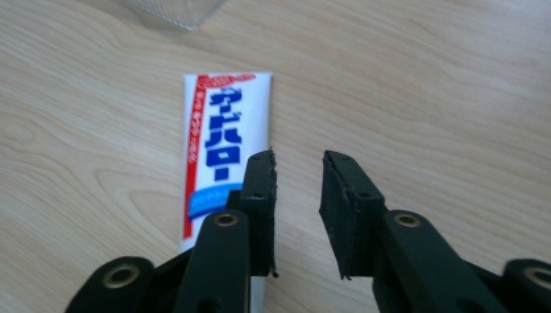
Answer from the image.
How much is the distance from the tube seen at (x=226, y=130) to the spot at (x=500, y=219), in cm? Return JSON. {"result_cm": 16.6}
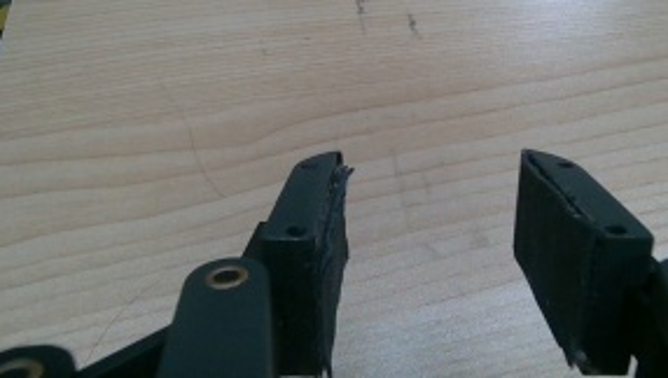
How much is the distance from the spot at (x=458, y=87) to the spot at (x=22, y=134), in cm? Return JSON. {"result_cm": 16.7}
